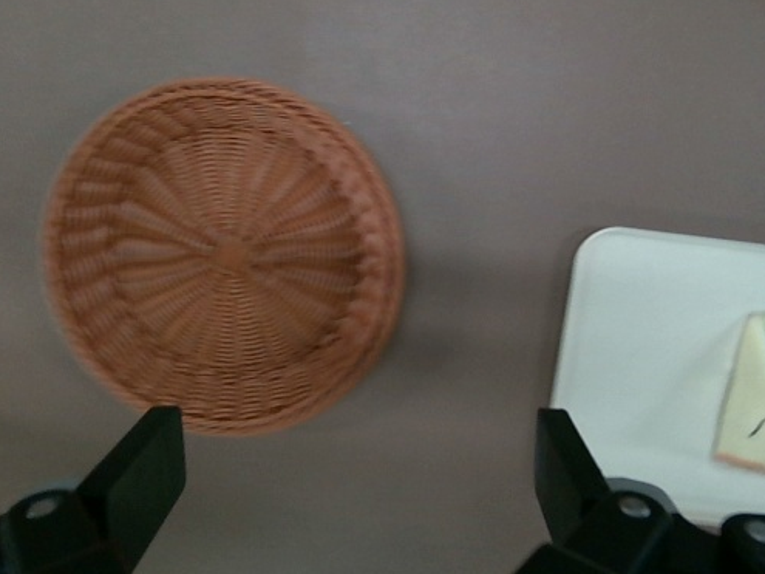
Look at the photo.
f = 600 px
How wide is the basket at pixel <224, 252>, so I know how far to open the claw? 0.289 m
